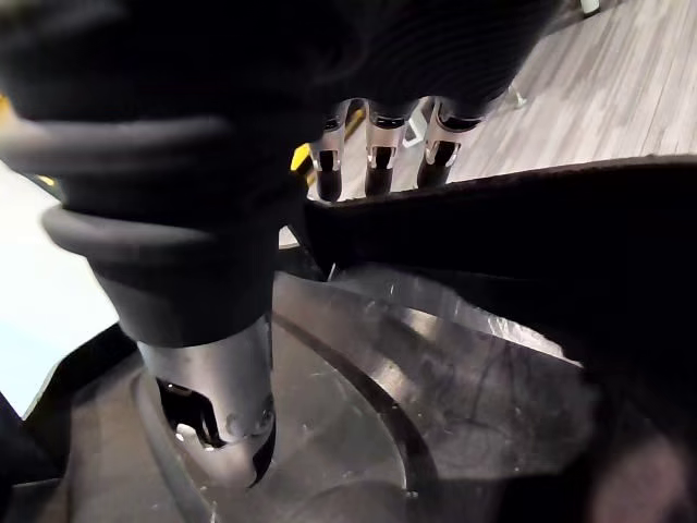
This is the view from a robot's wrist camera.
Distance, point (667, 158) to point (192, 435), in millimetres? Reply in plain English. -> It comes to 148 millimetres.
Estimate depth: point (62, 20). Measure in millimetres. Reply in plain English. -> Depth: 37 millimetres.
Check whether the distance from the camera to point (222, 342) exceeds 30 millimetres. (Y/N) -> Y
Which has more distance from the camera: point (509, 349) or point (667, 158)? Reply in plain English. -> I'd go with point (509, 349).
